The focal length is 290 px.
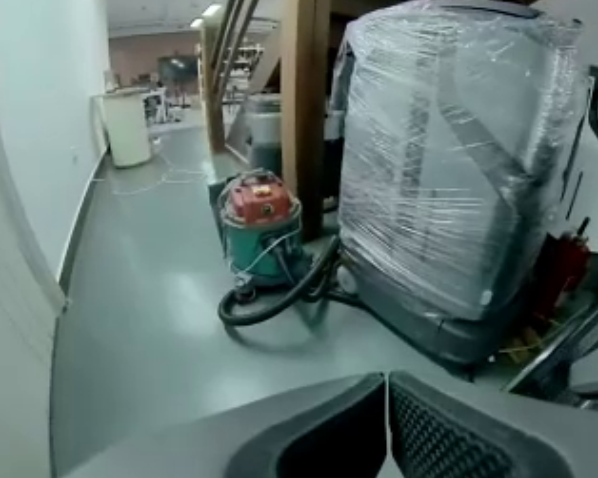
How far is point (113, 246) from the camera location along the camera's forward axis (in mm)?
1633

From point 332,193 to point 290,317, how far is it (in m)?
0.698

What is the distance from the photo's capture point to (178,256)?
5.051 feet

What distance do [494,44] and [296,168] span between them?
970 millimetres

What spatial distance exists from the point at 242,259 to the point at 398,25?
972mm

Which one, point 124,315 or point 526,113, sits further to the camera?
point 124,315

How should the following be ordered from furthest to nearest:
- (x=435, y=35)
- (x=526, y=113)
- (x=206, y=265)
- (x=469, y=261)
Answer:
1. (x=206, y=265)
2. (x=469, y=261)
3. (x=435, y=35)
4. (x=526, y=113)

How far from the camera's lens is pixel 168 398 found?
0.872m

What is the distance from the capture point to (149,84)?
5592 mm

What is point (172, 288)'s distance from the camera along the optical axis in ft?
4.347

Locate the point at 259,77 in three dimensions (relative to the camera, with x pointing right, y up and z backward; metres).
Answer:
(-0.299, 1.065, -1.808)

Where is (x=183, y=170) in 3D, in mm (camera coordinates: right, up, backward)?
(-1089, 627, -2688)

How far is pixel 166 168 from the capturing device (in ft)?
9.063

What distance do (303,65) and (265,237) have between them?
713mm

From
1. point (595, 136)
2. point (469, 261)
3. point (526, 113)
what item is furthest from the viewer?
point (595, 136)

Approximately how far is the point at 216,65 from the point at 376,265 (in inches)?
95.67

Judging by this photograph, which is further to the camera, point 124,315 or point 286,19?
point 124,315

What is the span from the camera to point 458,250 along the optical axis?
2.216 feet

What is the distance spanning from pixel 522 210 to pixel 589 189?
0.781 metres

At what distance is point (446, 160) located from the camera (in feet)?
2.044

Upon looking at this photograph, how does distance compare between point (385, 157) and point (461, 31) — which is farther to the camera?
point (385, 157)

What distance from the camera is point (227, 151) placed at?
303.3 centimetres

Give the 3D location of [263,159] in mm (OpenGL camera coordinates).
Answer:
(-208, 449, -1628)
